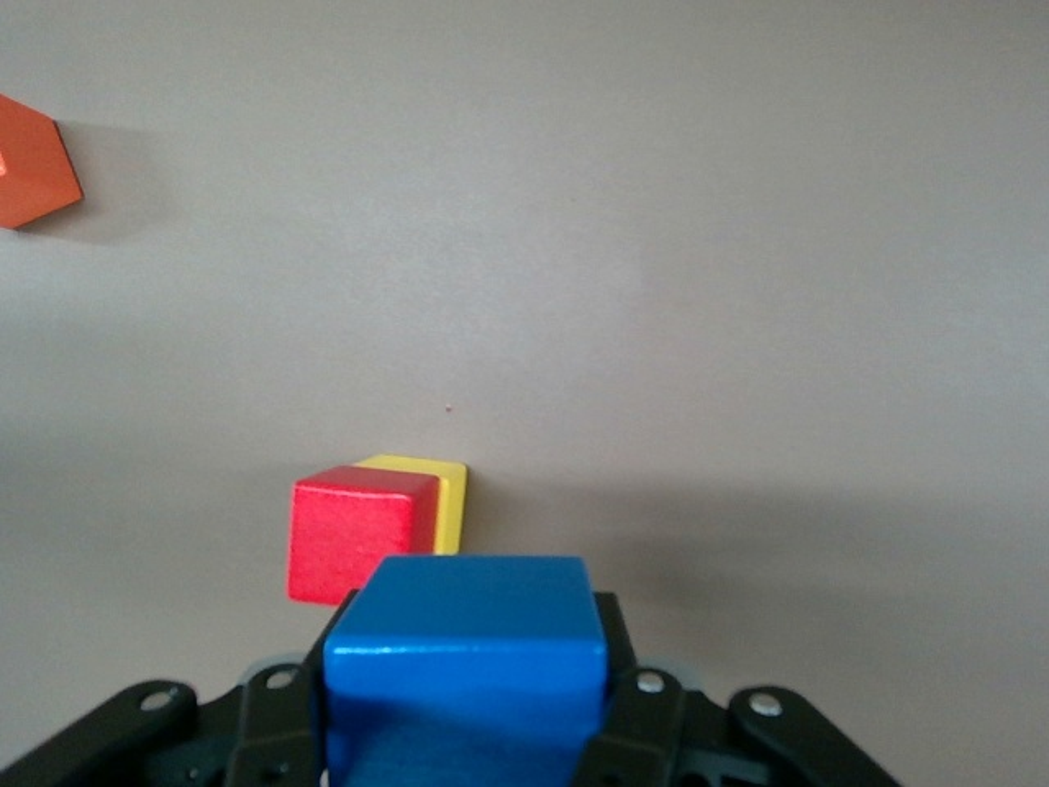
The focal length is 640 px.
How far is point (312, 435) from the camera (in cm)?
35.2
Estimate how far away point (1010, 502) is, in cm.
31.9
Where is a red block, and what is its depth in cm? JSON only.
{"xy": [354, 515], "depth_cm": 24.6}
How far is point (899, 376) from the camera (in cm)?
32.2
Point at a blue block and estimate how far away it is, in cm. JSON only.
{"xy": [467, 663], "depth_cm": 12.1}
